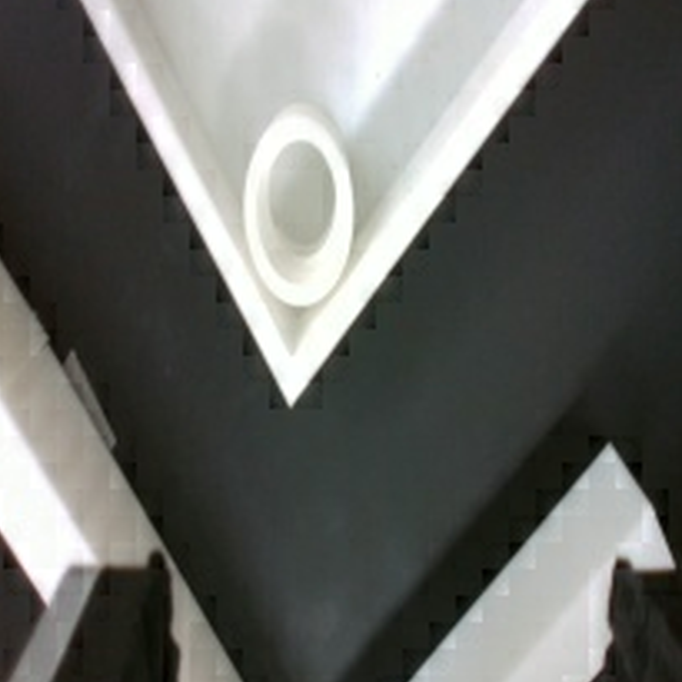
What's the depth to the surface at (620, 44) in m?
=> 0.189 m
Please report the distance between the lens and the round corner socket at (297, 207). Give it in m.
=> 0.197 m
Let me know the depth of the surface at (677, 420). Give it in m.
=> 0.215 m
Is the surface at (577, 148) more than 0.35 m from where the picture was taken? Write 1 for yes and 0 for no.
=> 0
